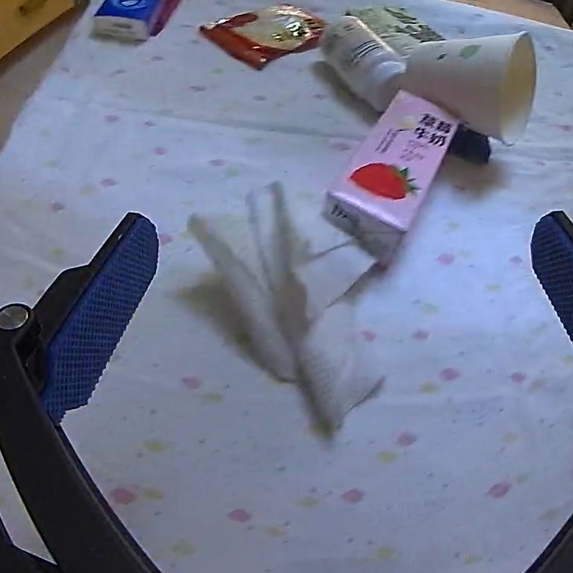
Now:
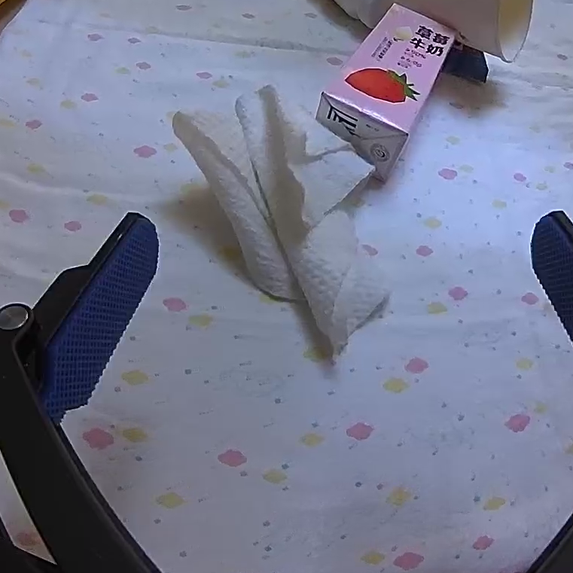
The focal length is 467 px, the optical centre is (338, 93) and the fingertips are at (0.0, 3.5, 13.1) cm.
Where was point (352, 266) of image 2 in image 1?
[350, 355]
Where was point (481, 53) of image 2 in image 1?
[484, 136]
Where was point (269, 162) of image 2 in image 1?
[276, 258]
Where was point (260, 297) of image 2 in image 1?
[267, 378]
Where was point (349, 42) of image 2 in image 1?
[356, 125]
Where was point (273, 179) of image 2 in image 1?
[280, 274]
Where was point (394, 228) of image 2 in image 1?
[392, 314]
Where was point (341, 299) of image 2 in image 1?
[340, 384]
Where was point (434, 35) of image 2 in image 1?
[437, 123]
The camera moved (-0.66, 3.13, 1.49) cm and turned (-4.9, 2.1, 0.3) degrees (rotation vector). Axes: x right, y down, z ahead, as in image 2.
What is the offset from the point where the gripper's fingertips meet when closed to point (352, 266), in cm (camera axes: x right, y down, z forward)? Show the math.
Match in image 1: (350, 355)
Lens distortion: too large to triangulate
Depth: about 18.0 cm
Right of the camera: about 0.5 cm
Down from the camera: about 7.0 cm
From the fingertips = (right, down, depth) - fingertips = (0.5, 7.0, 18.0) - (0.0, 3.5, 13.1) = (0.5, 3.5, 4.9) cm
Is that point where the fingertips would close? no
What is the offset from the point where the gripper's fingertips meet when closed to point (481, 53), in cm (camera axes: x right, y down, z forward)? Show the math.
Match in image 1: (484, 136)
Lens distortion: too large to triangulate
Depth: about 34.1 cm
Right of the camera: about 10.8 cm
Down from the camera: about -3.1 cm
From the fingertips = (right, down, depth) - fingertips = (10.8, -3.1, 34.1) - (0.0, 3.5, 13.1) = (10.8, -6.6, 21.0) cm
Is that point where the fingertips would close? no
